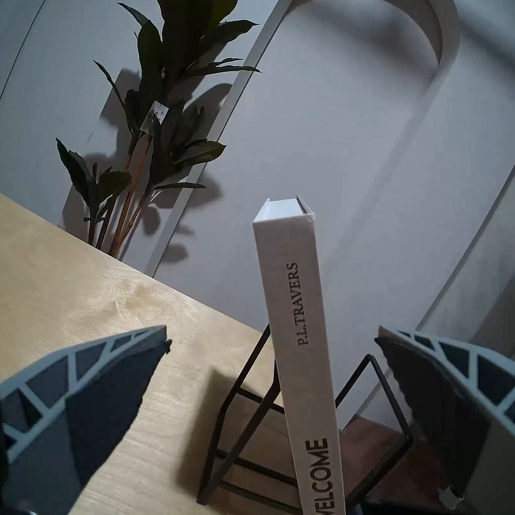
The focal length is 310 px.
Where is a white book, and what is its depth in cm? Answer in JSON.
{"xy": [283, 223], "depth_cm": 15.3}
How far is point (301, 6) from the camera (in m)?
1.41
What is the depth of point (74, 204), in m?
1.39
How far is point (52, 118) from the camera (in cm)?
150.7
